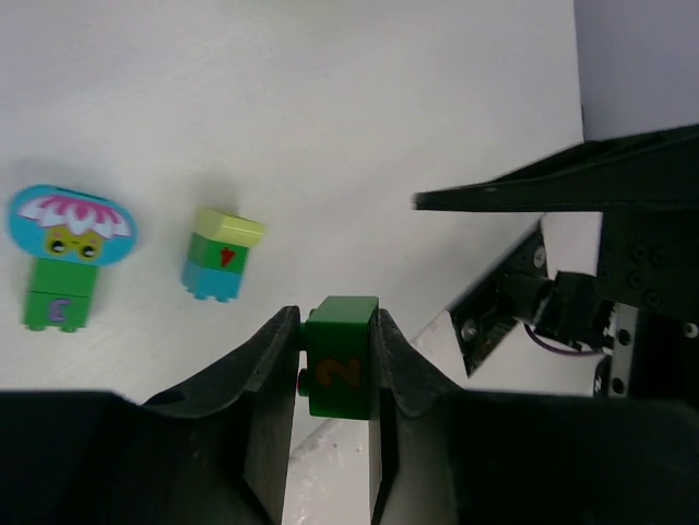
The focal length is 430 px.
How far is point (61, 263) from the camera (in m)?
0.234
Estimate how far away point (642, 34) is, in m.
0.537
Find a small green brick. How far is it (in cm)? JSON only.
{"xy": [208, 254], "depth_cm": 28.5}
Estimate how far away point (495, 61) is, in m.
0.462
